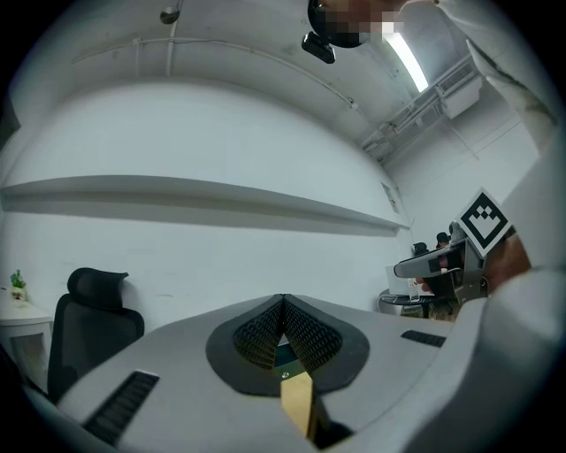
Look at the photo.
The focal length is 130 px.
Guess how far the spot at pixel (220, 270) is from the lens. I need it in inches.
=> 23.7in from the camera.
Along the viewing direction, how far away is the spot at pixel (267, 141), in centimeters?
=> Maybe 88.3cm.
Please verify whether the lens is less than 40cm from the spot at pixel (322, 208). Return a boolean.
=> False
